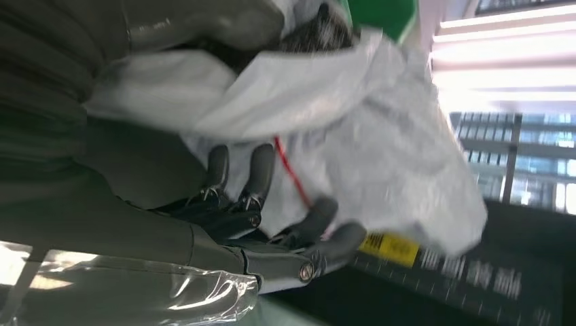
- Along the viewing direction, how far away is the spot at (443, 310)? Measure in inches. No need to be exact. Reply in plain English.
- The depth of the spot at (443, 310) is 8 in.
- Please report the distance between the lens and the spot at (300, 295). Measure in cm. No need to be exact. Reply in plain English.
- The spot at (300, 295) is at a depth of 24 cm.
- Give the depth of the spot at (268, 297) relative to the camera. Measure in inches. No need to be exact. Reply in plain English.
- Along the camera's viewing axis, the spot at (268, 297) is 10 in out.
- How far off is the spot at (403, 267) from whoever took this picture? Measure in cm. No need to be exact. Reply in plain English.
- The distance from the camera to the spot at (403, 267) is 23 cm.
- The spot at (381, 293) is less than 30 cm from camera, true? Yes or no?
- yes
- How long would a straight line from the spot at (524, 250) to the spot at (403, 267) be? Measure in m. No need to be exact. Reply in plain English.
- The spot at (524, 250) and the spot at (403, 267) sit about 0.08 m from each other.
